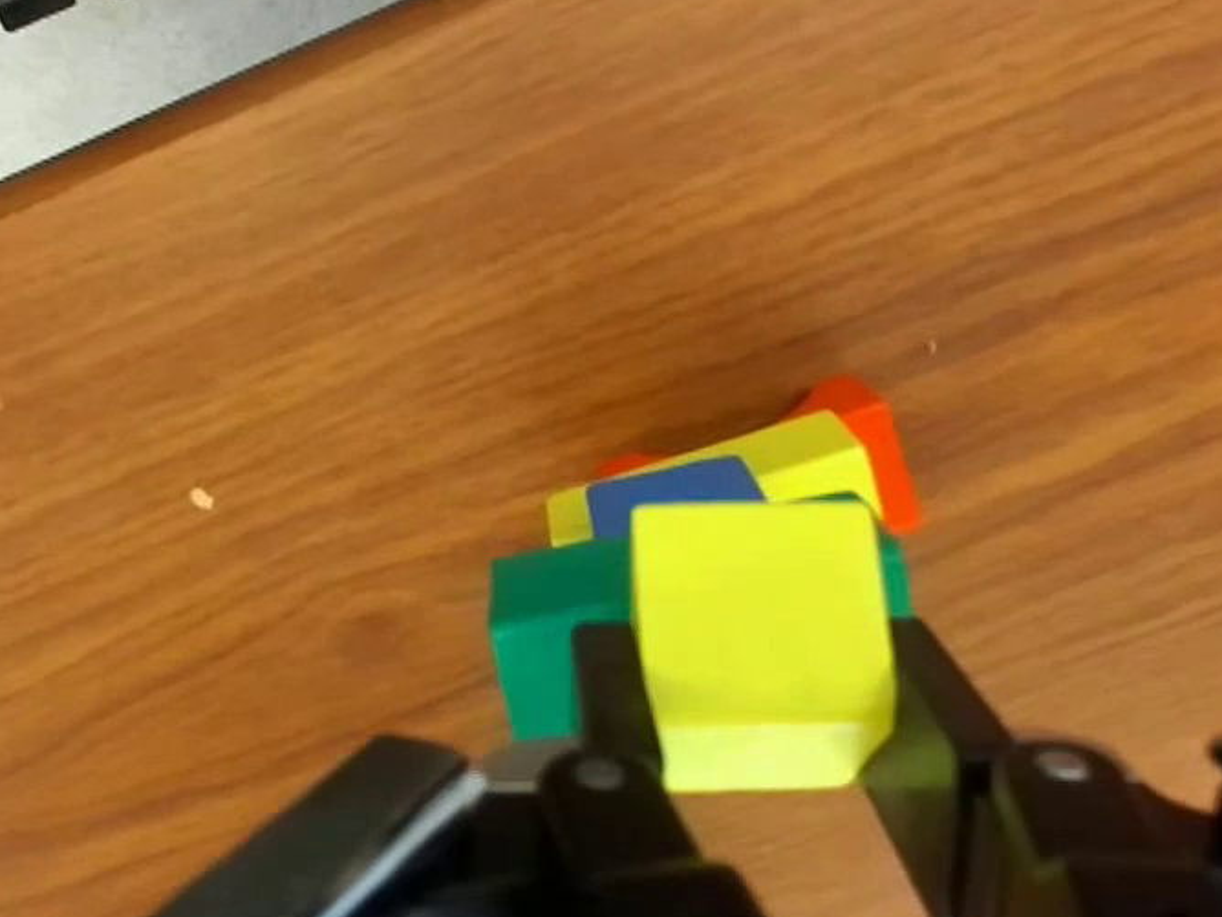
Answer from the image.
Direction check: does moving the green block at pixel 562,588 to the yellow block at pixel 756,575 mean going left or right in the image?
right

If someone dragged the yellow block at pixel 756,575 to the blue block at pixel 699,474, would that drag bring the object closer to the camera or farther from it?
farther

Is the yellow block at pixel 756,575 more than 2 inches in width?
No.

